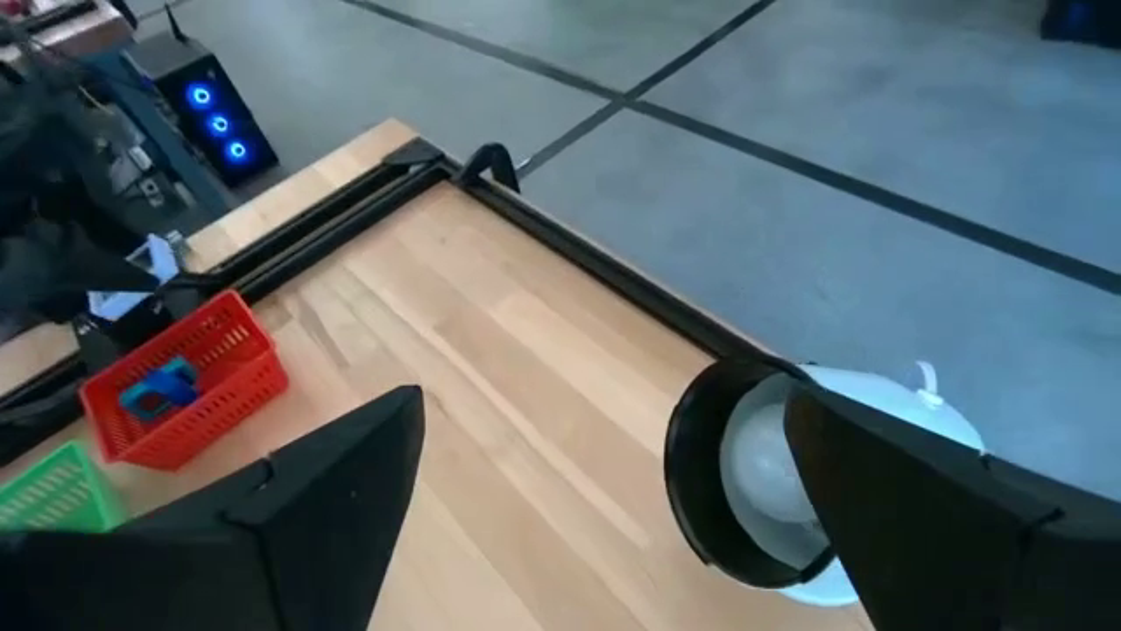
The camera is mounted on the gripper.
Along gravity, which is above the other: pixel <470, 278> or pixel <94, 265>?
Pixel <94, 265>.
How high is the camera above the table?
About 41.6 cm.
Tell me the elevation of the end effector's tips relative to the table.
About 31.9 cm.
